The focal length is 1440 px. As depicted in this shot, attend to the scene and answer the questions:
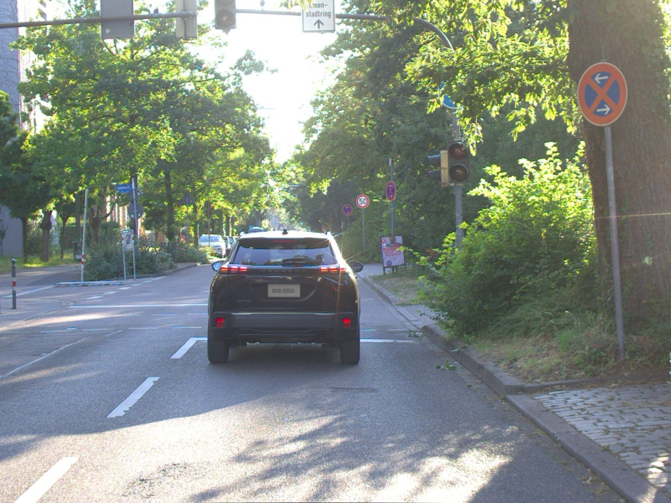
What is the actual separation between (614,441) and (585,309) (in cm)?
562

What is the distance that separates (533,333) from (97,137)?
3878 cm

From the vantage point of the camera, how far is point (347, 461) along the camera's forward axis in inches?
387

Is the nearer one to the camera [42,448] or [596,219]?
[42,448]

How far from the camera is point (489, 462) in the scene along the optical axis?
32.4 feet

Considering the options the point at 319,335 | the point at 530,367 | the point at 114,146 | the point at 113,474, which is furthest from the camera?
the point at 114,146

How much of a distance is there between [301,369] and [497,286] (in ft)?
11.2

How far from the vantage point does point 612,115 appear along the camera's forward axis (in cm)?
1362

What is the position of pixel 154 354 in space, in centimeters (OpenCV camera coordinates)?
(-234, 132, 1854)

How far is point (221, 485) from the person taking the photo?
8.88m

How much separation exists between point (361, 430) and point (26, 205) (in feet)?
189

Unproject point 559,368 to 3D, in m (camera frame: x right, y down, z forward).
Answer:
(2.18, 1.13, 14.05)

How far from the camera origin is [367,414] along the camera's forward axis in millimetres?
12478

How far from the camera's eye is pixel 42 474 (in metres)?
9.33

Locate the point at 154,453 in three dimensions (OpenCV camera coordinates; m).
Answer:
(-1.30, 1.43, 10.24)

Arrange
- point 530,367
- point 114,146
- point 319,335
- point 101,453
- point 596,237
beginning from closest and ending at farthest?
point 101,453 → point 530,367 → point 319,335 → point 596,237 → point 114,146

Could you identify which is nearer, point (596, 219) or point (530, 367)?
point (530, 367)

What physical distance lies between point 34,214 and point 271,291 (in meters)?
52.9

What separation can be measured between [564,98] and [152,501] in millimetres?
8262

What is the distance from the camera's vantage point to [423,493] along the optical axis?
870 cm

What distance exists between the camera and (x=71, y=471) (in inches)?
366

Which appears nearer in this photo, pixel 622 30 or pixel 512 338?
pixel 622 30

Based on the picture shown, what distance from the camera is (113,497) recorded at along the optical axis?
8495mm
